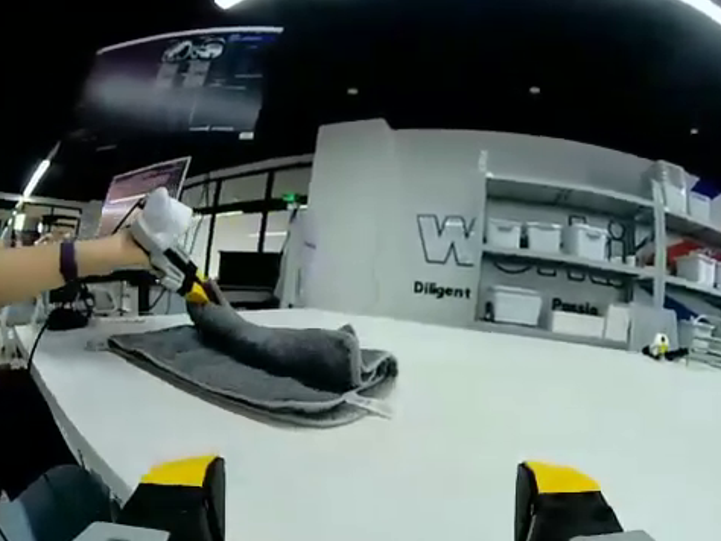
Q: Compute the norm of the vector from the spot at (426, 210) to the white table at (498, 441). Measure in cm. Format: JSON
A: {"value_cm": 295.7}
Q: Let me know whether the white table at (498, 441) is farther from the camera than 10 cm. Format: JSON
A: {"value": true}
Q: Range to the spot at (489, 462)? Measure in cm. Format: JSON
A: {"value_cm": 18.5}
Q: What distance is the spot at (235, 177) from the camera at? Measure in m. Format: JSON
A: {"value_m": 4.600}
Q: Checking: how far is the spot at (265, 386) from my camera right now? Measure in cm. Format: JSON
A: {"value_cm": 27.5}
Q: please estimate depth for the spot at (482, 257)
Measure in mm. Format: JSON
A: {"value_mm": 2798}
